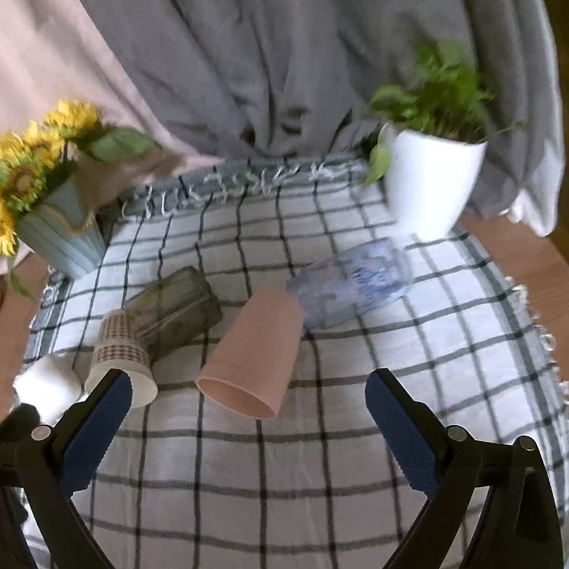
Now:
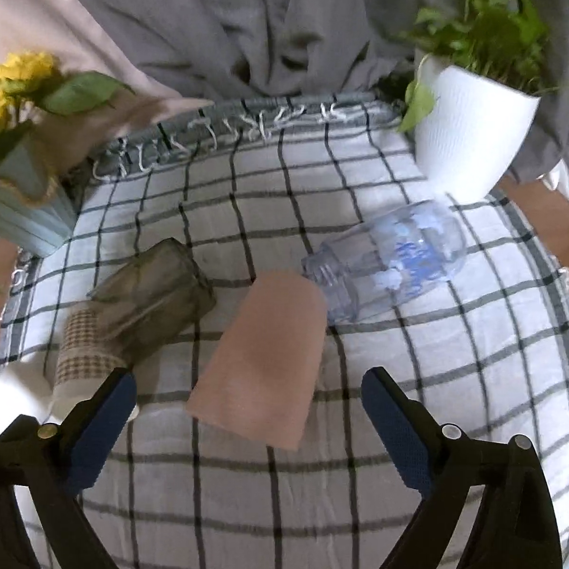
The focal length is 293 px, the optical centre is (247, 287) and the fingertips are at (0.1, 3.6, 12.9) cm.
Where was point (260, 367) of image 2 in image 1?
[249, 363]
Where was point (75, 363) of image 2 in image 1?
[112, 349]
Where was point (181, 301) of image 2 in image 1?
[195, 312]
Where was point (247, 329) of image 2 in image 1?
[240, 335]
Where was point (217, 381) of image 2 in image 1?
[216, 374]
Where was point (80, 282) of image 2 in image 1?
[110, 299]
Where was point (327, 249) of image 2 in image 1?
[304, 275]
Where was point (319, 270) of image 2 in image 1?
[298, 291]
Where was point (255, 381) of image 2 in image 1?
[245, 373]
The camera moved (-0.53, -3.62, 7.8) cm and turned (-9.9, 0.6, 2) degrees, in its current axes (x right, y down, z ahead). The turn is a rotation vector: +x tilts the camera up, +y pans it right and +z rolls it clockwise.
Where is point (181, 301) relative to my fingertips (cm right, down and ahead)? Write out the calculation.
Same point in image 1: (195, 312)
Lens distortion: small
Without the rotation = (195, 312) rotated by (9.9, -0.6, -2) degrees = (192, 263)
Parallax in y = 263 - 301 = -38 px
Pixels from centre = 263 - 287 = -24 px
Depth = (focal length × move down - pixels from centre × move ahead) / parallax = (293 × (-3.62) - (-24) × 7.8) / (-38) = (-1060.66 - (-187.2)) / (-38) = -873.46 / (-38) = 23.0 cm
Right of the camera = (x - centre x) × depth / focal length = (181 - 247) × 23.0 / 293 = -5.2 cm
Down from the camera = (y - centre y) × depth / focal length = (301 - 287) × 23.0 / 293 = 1.1 cm
From the fingertips = (right, down, depth) - fingertips = (-5.2, 1.1, 23.0) - (0.1, 3.6, 12.9) = (-5.3, -2.5, 10.1) cm
Is that point where the fingertips would close? no
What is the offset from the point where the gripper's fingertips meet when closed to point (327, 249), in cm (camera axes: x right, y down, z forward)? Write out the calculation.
Same point in image 1: (304, 275)
Lens distortion: small
Without the rotation = (304, 275) rotated by (9.9, -0.6, -2) degrees = (301, 221)
Parallax in y = 221 - 249 = -28 px
Pixels from centre = 221 - 287 = -66 px
Depth = (focal length × move down - pixels from centre × move ahead) / parallax = (293 × (-3.62) - (-66) × 7.8) / (-28) = (-1060.66 - (-514.8)) / (-28) = -545.86 / (-28) = 19.5 cm
Right of the camera ≈ 5.5 cm
Down from the camera ≈ -2.7 cm
From the fingertips = (right, down, depth) - fingertips = (5.5, -2.7, 19.5) - (0.1, 3.6, 12.9) = (5.4, -6.3, 6.6) cm
Is that point where the fingertips would close? no
